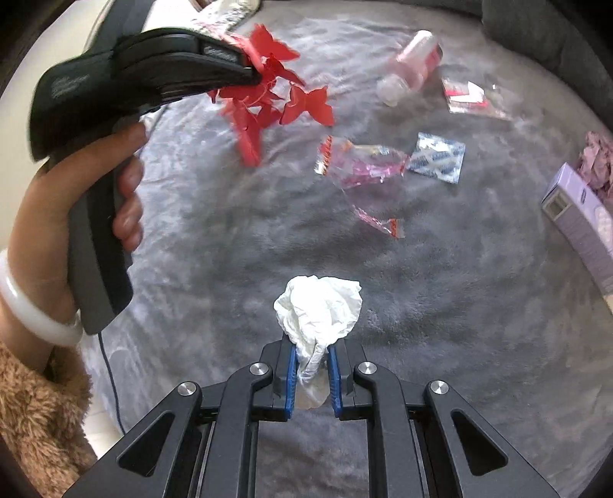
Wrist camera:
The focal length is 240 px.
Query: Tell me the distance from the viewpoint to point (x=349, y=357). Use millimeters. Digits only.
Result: 83
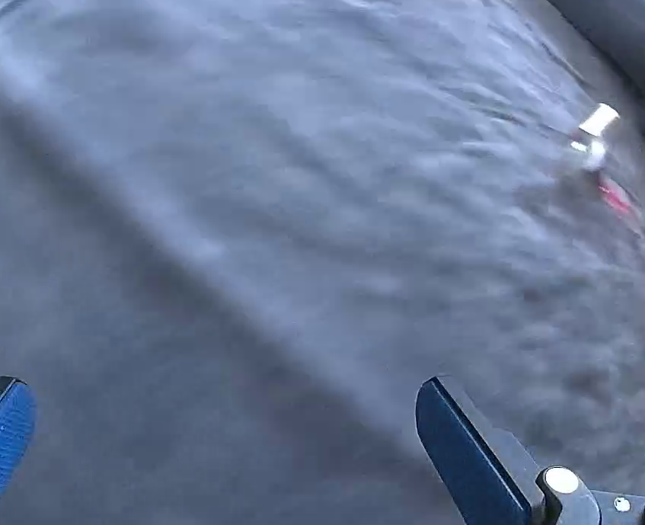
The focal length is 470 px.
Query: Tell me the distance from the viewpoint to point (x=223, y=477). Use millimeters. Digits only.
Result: 195
